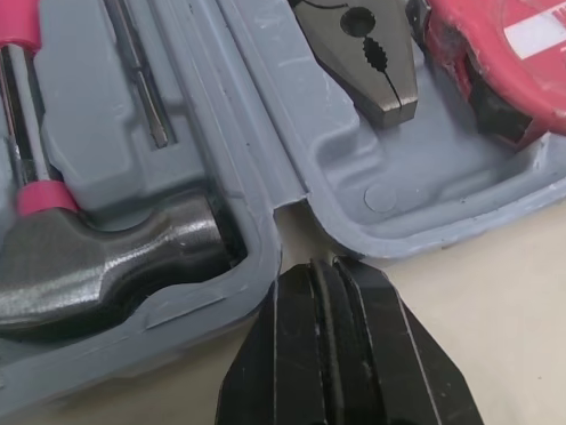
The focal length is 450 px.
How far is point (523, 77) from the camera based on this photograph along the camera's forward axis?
0.099m

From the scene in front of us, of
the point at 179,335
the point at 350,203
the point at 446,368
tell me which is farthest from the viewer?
the point at 350,203

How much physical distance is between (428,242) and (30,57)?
108 mm

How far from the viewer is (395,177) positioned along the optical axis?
111 millimetres

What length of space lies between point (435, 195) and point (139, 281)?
0.071 meters

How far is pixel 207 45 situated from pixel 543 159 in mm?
81

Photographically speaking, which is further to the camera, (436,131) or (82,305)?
(436,131)

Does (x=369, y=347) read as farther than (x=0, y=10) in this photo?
No

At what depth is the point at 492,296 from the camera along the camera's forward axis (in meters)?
0.107

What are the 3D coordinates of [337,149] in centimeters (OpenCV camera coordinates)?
(1.2, -1.4, 10.0)

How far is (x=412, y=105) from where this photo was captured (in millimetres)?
110

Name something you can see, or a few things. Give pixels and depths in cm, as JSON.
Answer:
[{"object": "hammer", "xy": [102, 264], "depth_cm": 9.0}, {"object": "red tape measure", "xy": [551, 26], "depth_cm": 10.4}]

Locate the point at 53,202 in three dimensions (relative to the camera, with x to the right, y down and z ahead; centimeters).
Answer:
(-5.0, -0.2, 9.8)

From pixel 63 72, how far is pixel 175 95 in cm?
3.0

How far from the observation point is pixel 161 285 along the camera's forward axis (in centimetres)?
9.1

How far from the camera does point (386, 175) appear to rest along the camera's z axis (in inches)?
4.37

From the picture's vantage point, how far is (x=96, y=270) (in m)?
0.089

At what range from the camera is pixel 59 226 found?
9.4 cm
